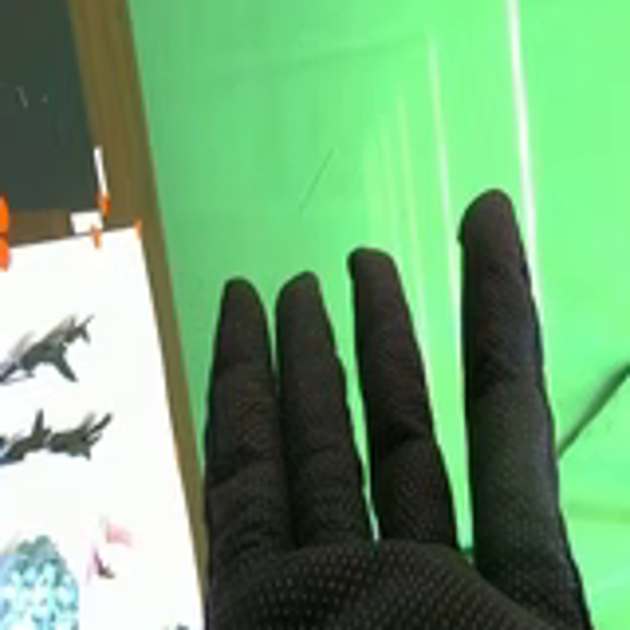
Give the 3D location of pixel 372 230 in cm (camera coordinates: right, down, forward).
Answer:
(8.8, -7.3, 67.7)

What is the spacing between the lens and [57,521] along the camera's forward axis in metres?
0.374

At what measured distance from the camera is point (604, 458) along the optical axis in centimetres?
74.8

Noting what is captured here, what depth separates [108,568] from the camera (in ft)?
1.376

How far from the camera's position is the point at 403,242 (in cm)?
67.7

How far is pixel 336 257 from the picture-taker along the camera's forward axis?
0.680 meters

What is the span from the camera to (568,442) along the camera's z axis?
29.39 inches

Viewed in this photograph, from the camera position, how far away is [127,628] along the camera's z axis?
0.431m

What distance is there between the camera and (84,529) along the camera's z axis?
1.313ft

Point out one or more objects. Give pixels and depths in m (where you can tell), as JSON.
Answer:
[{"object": "teal bloom", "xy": [33, 600]}, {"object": "small pink flower", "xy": [112, 549], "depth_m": 0.430}]
